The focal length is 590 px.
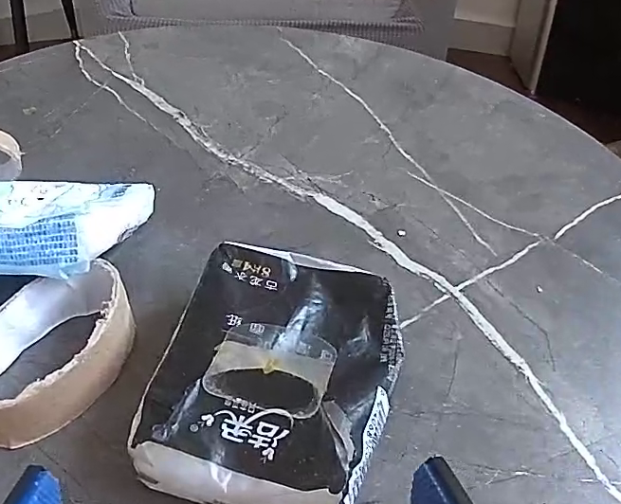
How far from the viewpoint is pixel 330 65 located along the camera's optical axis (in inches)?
12.42

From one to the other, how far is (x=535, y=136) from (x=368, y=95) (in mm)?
88

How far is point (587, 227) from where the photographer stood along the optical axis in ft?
0.75

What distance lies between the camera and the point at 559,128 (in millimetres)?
288

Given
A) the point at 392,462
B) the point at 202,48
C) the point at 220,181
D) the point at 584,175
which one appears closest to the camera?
the point at 392,462

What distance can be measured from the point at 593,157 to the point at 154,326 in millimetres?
229

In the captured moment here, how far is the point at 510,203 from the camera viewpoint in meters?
0.24

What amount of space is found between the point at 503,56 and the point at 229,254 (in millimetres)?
1672

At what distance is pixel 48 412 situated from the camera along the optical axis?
14.0 centimetres

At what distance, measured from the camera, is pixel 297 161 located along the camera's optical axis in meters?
0.25

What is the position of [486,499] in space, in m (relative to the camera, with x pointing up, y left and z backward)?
(-0.065, -0.049, -0.141)

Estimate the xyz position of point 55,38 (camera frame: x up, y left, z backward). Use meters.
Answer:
(0.680, 0.759, -1.588)

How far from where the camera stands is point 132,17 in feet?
3.10

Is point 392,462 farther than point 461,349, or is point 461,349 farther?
point 461,349

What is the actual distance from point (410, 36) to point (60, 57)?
0.80 metres

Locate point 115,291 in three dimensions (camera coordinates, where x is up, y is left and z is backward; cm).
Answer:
(-1.1, 5.5, -15.8)

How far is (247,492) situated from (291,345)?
4.0cm

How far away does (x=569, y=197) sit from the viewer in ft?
0.80

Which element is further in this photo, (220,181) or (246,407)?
(220,181)

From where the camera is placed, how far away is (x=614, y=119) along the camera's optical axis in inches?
56.00

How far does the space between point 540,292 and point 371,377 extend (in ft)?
0.29

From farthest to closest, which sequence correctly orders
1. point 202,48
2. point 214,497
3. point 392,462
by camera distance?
1. point 202,48
2. point 392,462
3. point 214,497

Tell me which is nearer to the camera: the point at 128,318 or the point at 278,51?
the point at 128,318
